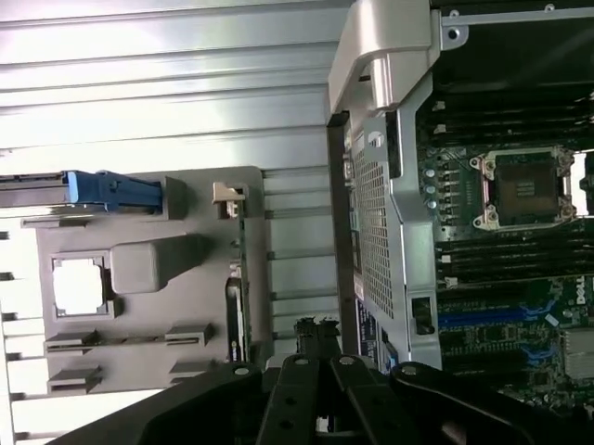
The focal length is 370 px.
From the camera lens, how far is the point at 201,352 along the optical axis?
13.86 inches

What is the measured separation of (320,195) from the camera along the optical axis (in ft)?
1.161

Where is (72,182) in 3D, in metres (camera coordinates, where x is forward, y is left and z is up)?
(0.188, 0.116, 0.023)

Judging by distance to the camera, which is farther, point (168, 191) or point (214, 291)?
point (214, 291)

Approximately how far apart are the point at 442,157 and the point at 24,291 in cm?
42.4

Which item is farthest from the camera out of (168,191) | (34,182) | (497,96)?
(497,96)

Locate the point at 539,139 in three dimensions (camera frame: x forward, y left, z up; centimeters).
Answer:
(33.7, -22.7, 8.2)

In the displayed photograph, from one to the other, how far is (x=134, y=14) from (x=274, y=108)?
0.538 ft

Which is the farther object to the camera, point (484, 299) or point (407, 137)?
point (484, 299)

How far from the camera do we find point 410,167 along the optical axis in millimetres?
203

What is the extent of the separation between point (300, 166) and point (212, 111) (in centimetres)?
10.0

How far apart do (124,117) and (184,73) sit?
0.235 ft

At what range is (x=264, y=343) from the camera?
354 mm

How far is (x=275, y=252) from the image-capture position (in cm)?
35.7

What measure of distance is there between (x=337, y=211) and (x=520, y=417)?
265 millimetres

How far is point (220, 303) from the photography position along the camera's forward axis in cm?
35.2

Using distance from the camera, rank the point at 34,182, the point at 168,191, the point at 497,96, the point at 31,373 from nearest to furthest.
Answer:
the point at 34,182 → the point at 168,191 → the point at 497,96 → the point at 31,373

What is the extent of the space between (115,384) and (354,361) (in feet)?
1.072

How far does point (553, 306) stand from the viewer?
1.125ft

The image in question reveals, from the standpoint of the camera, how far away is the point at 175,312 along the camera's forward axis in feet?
1.151

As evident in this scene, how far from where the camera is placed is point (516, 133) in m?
0.337

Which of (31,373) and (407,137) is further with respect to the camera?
(31,373)

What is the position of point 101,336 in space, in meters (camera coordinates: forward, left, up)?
(0.349, 0.187, -0.106)
